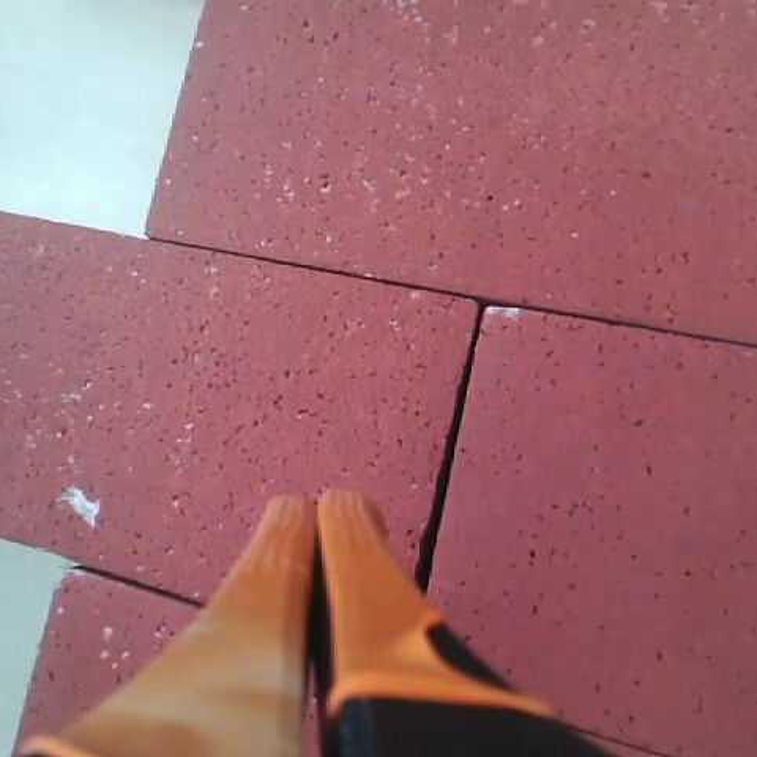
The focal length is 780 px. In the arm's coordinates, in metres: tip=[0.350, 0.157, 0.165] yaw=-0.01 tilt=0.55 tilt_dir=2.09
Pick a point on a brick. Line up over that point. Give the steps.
Brick: at (633, 552)
Going straight down, the gripper lands at: (439, 490)
Gap right in the picture ≈ 0.057 m
Gap up in the picture ≈ -0.016 m
Picture right, in the arm's axes = (cos(yaw), sin(yaw)) = (cos(-0.01), sin(-0.01)) = (1.000, -0.010)
Picture up, in the arm's axes = (-sin(yaw), cos(yaw)) = (0.010, 1.000)
Move = gap right × picture right + gap up × picture up = 0.057 × (1.000, -0.010) + (-0.016) × (0.010, 1.000) = (0.057, -0.017) m
Target = tip + move = (0.350, 0.157) + (0.057, -0.017) = (0.407, 0.140) m
Distance to move = √(0.057² + (-0.017)²) = 0.059 m
Lined up before moving (within 0.02 m)? 0.059 ≥ 0.02, so no
